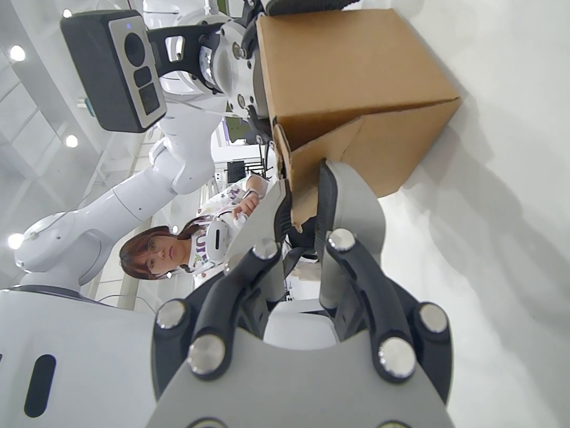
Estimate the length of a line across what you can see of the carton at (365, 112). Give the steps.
True span ~ 11.2 cm
Opposite edges: (348, 10), (380, 196)
Apparent span = sqrt((380 - 348)**2 + (196 - 10)**2) = 189 px
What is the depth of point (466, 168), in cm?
11.6
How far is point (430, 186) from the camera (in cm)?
14.3
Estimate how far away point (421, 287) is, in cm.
16.6
